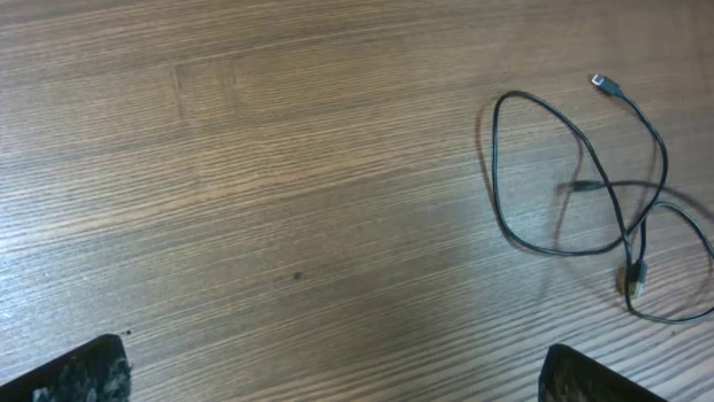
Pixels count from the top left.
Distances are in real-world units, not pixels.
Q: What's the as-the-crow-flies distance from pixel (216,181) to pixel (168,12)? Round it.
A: 12 centimetres.
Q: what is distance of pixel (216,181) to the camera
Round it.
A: 29 centimetres.
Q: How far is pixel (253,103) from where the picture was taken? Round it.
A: 30 centimetres.
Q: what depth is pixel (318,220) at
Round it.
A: 30 centimetres.
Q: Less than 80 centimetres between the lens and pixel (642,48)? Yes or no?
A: Yes.
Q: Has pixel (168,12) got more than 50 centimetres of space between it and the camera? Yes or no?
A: No.
